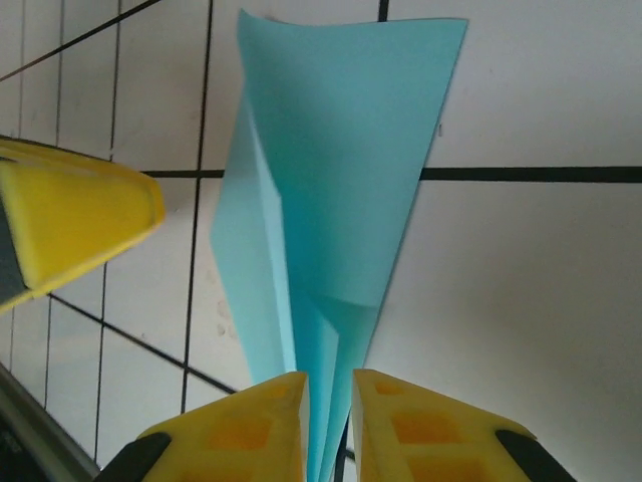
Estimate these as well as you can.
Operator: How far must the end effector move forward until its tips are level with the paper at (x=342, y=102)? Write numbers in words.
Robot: eight centimetres
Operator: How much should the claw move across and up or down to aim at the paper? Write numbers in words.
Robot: right by one centimetre, up by five centimetres
